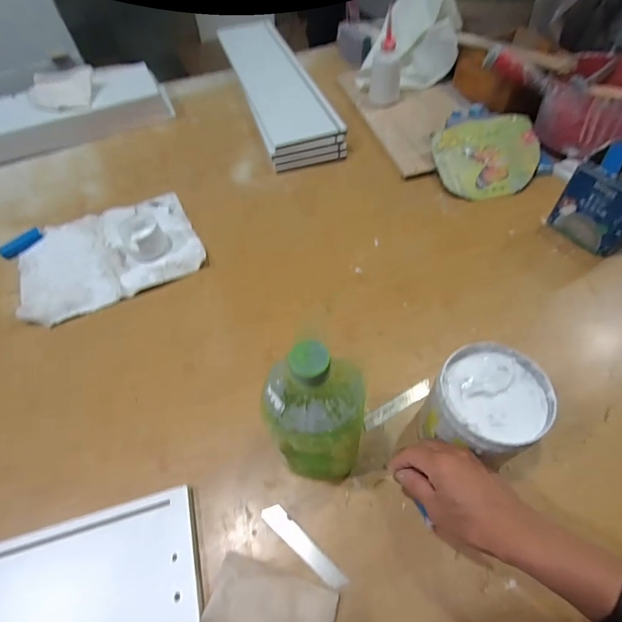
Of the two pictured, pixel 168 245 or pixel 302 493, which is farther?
pixel 168 245

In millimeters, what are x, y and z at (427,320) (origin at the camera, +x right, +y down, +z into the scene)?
(161, 13, 523)

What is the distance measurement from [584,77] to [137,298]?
0.89 meters

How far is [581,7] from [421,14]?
300 mm

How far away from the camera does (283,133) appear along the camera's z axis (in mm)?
704

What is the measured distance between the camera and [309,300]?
55.2 cm

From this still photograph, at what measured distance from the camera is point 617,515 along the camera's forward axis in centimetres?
37.8

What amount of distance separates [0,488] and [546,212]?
0.84 meters

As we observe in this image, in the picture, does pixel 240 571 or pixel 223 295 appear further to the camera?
pixel 223 295

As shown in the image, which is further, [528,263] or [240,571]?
[528,263]

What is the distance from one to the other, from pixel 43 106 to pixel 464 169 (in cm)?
84.1

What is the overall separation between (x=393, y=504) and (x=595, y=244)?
0.47 meters

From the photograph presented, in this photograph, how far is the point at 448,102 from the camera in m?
0.79

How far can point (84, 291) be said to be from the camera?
0.57m

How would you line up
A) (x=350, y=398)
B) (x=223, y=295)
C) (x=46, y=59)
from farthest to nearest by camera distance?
(x=46, y=59) → (x=223, y=295) → (x=350, y=398)

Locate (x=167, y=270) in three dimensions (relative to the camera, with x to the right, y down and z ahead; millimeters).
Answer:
(-224, -63, 591)

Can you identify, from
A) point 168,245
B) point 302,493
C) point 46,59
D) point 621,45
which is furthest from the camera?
point 46,59

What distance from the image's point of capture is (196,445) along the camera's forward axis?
0.44 meters

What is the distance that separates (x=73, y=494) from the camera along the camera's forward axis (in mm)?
419

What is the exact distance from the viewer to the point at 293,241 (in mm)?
611

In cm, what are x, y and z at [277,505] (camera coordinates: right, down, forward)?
(-3.6, 20.7, 40.3)

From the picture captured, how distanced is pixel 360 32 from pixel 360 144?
1.228 feet

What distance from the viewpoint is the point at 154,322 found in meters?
0.54
